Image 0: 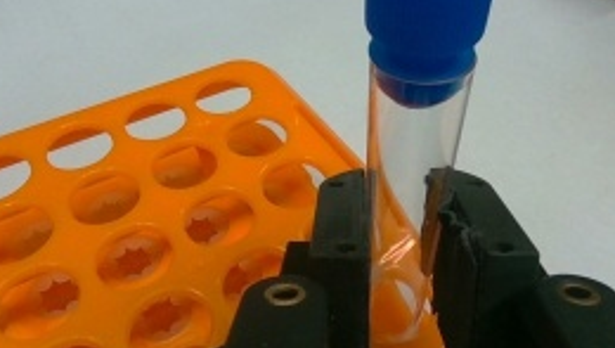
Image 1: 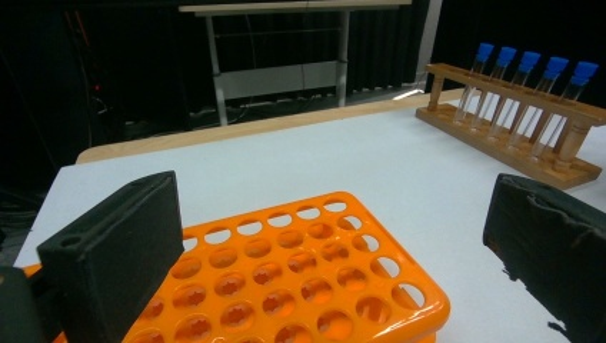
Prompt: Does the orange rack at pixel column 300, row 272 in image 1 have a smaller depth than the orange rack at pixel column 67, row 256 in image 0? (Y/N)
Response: N

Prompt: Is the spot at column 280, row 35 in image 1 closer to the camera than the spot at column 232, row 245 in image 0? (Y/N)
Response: N

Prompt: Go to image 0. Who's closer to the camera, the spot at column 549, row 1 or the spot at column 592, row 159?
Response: spot at column 592, row 159

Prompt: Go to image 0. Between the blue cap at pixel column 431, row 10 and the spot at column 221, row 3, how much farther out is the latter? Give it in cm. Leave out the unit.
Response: 24.7

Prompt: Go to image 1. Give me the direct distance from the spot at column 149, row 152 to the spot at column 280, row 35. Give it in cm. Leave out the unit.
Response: 179.7

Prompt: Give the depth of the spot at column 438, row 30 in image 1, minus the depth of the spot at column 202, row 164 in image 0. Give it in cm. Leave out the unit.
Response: 141.1

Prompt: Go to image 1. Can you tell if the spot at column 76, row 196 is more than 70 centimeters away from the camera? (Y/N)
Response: N

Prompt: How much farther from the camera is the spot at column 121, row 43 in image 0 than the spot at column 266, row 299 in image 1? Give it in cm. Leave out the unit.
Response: 10.5

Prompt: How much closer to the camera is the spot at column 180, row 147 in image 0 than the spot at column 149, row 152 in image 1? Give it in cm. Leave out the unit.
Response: 30.5

